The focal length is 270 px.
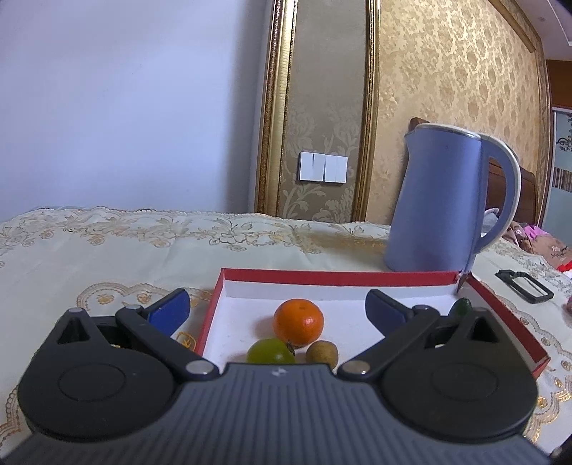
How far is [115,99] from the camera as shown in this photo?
2.196 feet

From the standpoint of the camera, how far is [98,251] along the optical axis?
0.340 metres

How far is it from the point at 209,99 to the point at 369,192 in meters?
0.681

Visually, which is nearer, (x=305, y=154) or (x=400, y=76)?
(x=305, y=154)

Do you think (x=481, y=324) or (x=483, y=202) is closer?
(x=481, y=324)

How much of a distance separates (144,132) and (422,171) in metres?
0.780

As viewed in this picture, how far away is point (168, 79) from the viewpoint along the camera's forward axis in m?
0.707

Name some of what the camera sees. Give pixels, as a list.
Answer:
- red box [507, 315]

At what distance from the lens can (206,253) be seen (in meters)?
0.385

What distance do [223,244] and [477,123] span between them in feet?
5.063

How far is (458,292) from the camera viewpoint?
302 millimetres

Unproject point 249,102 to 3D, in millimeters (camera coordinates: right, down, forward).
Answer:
(-94, -406, 807)

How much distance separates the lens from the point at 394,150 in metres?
0.989

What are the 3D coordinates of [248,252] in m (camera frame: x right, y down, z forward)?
(-0.046, 0.040, 0.405)

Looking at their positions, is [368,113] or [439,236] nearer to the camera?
[439,236]

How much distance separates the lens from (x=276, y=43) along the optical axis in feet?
2.200

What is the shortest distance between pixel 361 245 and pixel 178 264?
1.055ft

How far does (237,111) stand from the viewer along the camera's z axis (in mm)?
808
